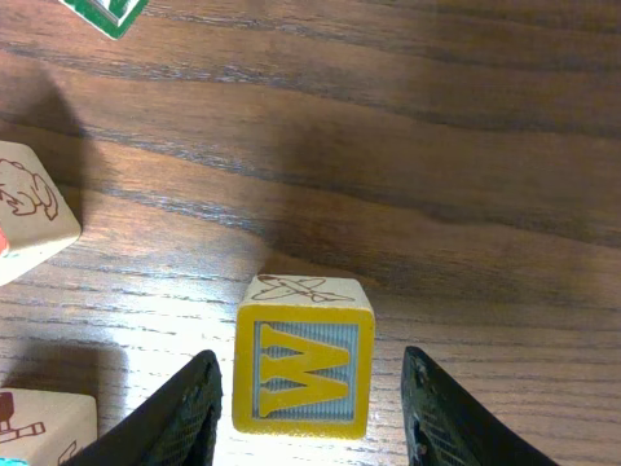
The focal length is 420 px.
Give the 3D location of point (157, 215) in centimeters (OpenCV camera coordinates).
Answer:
(-4.3, -0.5, 11.7)

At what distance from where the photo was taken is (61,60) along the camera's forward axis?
0.368 ft

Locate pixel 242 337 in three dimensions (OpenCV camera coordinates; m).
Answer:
(-0.014, 0.022, 0.087)

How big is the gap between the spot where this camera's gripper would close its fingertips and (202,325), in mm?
39

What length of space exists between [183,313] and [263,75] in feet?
0.231

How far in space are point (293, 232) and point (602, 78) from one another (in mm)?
94

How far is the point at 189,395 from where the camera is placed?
73 mm

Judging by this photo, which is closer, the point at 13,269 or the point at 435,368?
the point at 435,368

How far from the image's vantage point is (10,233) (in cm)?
9.0

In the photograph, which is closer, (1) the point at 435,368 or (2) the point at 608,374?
(1) the point at 435,368

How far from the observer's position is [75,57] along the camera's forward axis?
0.112m

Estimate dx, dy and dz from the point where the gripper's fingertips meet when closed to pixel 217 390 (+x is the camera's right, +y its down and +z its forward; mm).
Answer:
(-19, 1, 0)

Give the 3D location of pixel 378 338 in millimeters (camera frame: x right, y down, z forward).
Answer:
(19, 30, 121)

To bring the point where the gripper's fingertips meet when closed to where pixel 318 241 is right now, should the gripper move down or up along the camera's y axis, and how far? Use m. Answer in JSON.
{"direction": "up", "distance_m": 0.032}

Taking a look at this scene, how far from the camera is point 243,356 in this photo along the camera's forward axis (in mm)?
87

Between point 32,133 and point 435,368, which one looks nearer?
point 435,368

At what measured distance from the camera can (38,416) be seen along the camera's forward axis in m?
0.109

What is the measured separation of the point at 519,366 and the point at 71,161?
14.0 cm

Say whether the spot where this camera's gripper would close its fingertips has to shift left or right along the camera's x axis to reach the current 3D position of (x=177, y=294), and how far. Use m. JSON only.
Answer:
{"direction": "left", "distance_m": 0.036}

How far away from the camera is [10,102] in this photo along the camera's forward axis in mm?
113

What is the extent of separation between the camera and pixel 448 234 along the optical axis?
0.386ft

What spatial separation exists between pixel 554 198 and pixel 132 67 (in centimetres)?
12.1

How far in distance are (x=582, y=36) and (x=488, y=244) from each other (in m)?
0.061

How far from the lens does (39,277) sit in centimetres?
11.9
